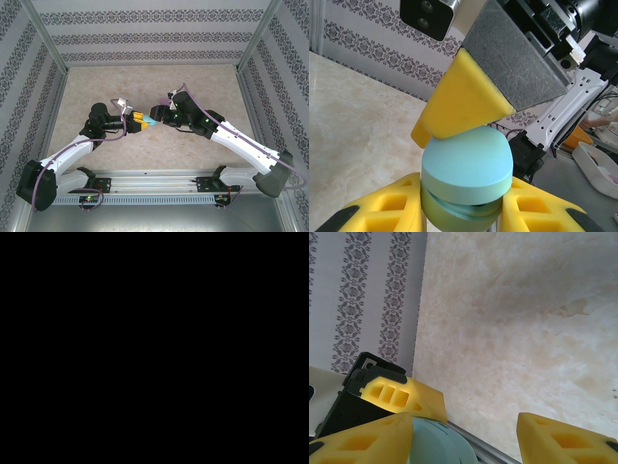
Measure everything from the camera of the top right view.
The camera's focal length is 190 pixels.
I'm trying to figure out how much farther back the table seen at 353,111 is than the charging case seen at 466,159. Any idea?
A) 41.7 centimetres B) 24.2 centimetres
A) 41.7 centimetres
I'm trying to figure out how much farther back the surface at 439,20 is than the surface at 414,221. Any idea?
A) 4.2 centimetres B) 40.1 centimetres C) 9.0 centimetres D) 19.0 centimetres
C) 9.0 centimetres
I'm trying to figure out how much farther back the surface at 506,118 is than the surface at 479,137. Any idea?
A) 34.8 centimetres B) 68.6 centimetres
B) 68.6 centimetres
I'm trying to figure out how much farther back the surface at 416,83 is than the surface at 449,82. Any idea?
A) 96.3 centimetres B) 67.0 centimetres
B) 67.0 centimetres
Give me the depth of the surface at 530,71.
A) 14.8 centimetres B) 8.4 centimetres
B) 8.4 centimetres
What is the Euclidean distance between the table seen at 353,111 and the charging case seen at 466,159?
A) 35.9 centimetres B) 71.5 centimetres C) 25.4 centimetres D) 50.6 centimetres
D) 50.6 centimetres
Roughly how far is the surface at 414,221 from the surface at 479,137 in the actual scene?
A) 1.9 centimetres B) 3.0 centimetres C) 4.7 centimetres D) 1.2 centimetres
C) 4.7 centimetres
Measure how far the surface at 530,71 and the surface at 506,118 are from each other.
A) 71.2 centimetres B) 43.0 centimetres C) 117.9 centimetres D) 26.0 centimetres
A) 71.2 centimetres
